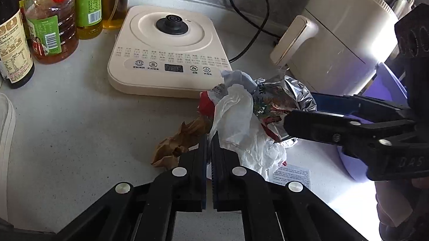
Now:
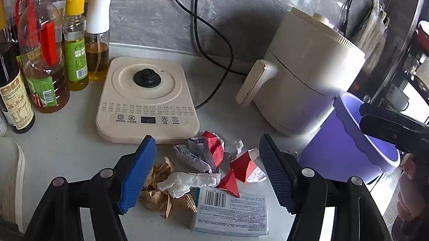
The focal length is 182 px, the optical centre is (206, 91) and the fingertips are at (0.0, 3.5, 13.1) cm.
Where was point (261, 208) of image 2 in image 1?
[306, 182]
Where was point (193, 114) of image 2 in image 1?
[226, 66]
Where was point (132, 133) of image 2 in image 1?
[153, 81]
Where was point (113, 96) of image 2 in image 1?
[131, 41]
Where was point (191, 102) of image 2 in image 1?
[224, 54]
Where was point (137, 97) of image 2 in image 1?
[161, 44]
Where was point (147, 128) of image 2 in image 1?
[173, 77]
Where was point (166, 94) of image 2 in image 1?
[194, 43]
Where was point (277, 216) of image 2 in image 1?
[323, 190]
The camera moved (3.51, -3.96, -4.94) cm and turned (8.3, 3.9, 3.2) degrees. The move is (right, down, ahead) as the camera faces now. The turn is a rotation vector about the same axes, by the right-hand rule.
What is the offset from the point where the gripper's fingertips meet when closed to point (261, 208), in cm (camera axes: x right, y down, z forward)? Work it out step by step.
In image 1: (306, 182)
Lens distortion: too large to triangulate
Estimated depth: about 21.3 cm
Right of the camera: about 8.0 cm
Down from the camera: about 16.8 cm
Offset = (right, down, depth) - fingertips = (8.0, 16.8, 21.3) - (0.0, 3.5, 13.1) = (8.0, 13.3, 8.2) cm
If I closed now, would that point be between the fingertips? no
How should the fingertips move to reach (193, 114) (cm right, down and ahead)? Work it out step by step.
In image 1: (226, 66)
Lens distortion: small
With the camera's turn undone = (226, 66) rotated by (-8.3, -3.9, -3.2) degrees = (213, 92)
Shift in y = 92 - 114 = -22 px
Pixels from centre = 92 - 91 = 1 px
Depth = (focal length * move down - pixels from centre * move ahead) / shift = (182 * (-3.96) - 1 * (-4.94)) / (-22) = (-720.72 - (-4.94)) / (-22) = -715.78 / (-22) = 32.5 cm
Right of the camera = (x - centre x) * depth / focal length = (193 - 206) * 32.5 / 182 = -2.3 cm
Down from the camera = (y - centre y) * depth / focal length = (114 - 91) * 32.5 / 182 = 4.1 cm
Offset = (right, down, depth) - fingertips = (-2.3, 4.1, 32.5) - (0.0, 3.5, 13.1) = (-2.3, 0.6, 19.4) cm
If I closed now, would that point be between the fingertips? no
